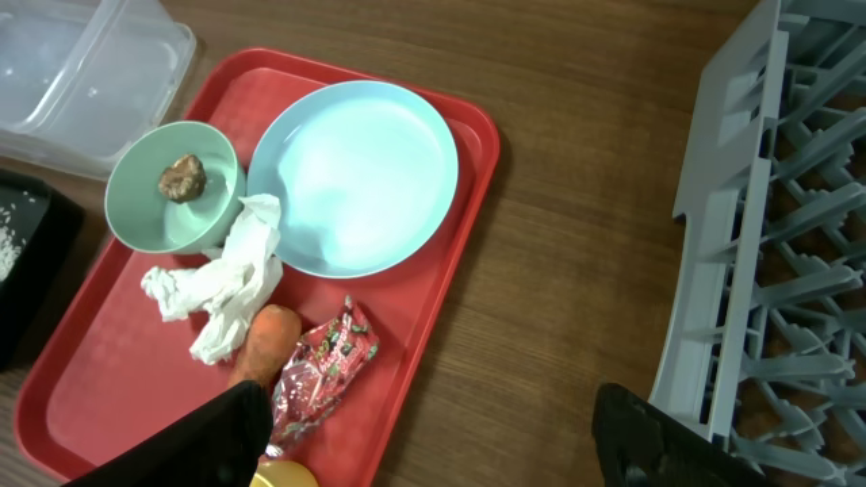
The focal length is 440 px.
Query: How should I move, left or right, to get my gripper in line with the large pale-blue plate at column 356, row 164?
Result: Left.
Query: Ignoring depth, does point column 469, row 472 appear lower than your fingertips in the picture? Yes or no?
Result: Yes.
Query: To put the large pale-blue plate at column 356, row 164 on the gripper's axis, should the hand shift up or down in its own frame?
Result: Down.
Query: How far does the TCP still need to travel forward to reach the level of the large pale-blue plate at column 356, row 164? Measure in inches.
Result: About 12.5 inches.
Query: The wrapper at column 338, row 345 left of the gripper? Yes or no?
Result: Yes.
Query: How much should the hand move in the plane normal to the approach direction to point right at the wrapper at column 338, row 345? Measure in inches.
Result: Left 2.8 inches, then down 5.5 inches.
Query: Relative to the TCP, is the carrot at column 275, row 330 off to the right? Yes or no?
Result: No.
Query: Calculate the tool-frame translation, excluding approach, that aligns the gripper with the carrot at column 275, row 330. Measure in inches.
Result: Left 4.5 inches, then down 4.8 inches.
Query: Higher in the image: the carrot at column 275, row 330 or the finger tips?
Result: The carrot at column 275, row 330.
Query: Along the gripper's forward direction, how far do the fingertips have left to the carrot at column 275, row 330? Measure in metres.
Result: About 0.195 metres.
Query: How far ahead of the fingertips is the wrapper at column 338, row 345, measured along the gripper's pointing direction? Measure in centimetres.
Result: About 20.1 centimetres.
